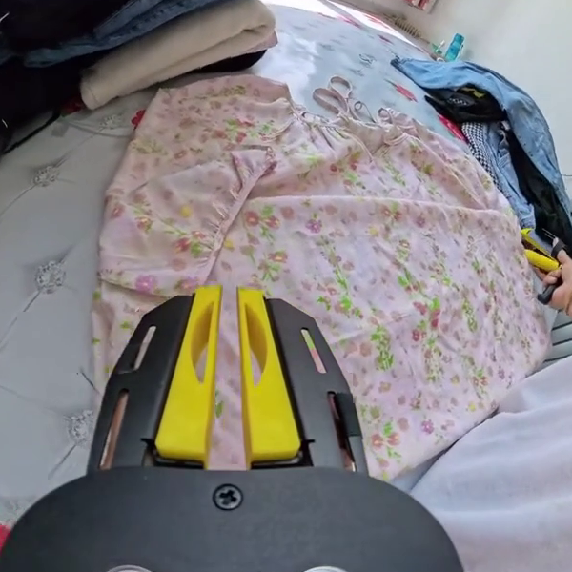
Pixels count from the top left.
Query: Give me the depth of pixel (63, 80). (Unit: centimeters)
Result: approx. 19.9 cm
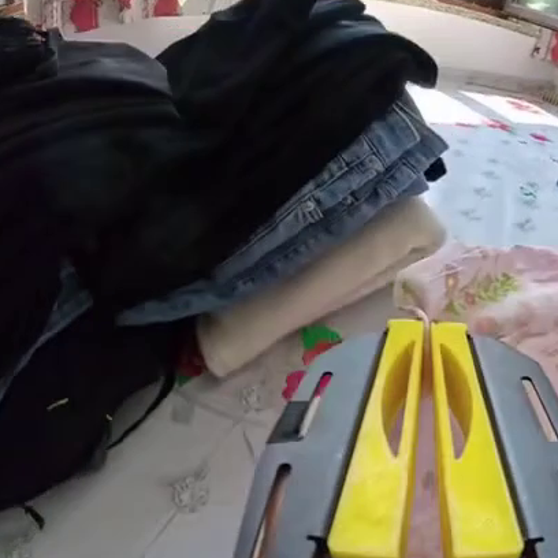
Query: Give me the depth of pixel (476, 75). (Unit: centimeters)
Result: approx. 155.8 cm
